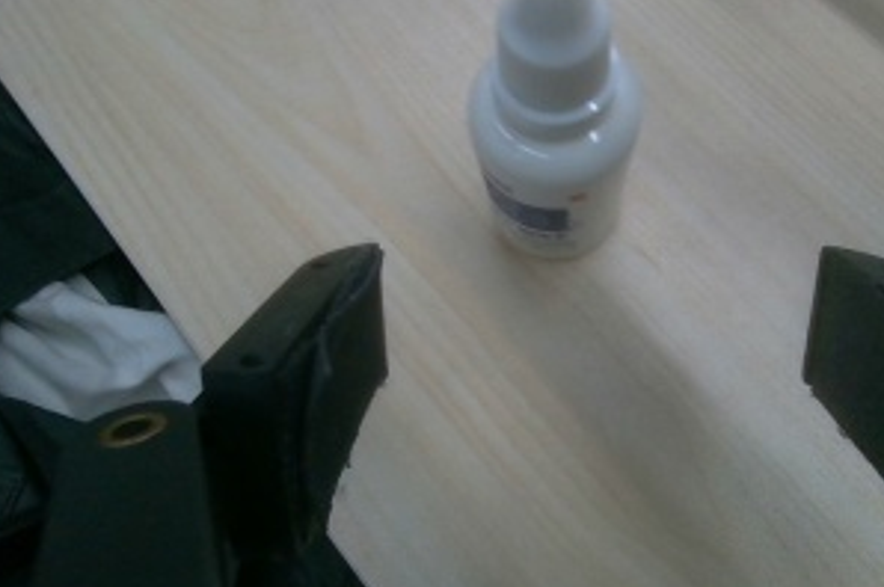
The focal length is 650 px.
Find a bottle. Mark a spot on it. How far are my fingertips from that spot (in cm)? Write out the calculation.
Where the fingertips would meet: at (586, 277), depth ≈ 11.2 cm
Bottle: at (556, 96), depth ≈ 9.5 cm
Ahead = object depth - fingertip depth = 9.5 - 11.2 = -1.7 cm
Right of the fingertips ≈ -0.6 cm
Down from the fingertips ≈ -2.8 cm
Distance = √(ahead² + right² + down²) = √((-1.7)² + (-0.6)² + (-2.8)²) = 3.3 cm
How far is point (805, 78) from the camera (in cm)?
16.6
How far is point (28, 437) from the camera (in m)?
0.20
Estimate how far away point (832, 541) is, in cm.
13.7
